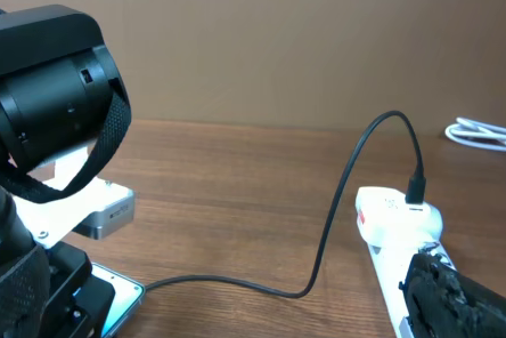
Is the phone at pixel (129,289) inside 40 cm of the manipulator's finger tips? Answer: Yes.
